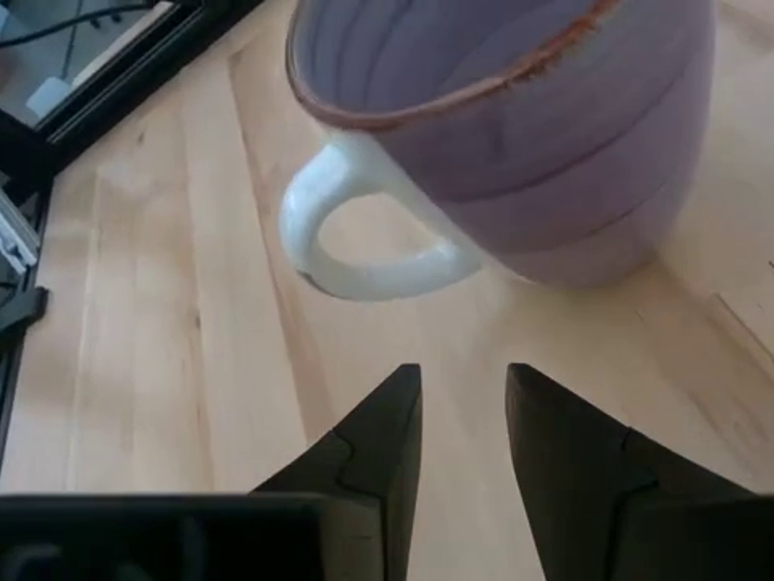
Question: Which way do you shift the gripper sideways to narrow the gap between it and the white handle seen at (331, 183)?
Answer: Left.

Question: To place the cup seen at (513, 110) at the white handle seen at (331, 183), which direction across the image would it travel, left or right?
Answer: Left.

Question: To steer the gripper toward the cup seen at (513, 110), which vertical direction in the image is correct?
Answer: Up.

